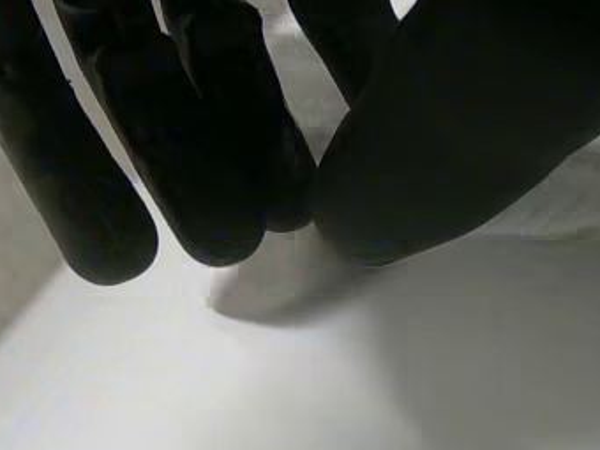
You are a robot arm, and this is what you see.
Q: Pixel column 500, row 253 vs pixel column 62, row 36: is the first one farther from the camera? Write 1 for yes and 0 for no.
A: 0
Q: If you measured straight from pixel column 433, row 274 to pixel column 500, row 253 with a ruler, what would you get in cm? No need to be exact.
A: 3 cm.
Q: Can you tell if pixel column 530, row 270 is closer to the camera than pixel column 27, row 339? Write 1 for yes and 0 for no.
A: 1
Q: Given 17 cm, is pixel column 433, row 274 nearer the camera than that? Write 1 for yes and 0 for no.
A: 0
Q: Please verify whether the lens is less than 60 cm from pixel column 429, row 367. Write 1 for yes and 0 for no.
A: 1
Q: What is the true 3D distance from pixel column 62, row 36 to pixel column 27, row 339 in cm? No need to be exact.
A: 29 cm.
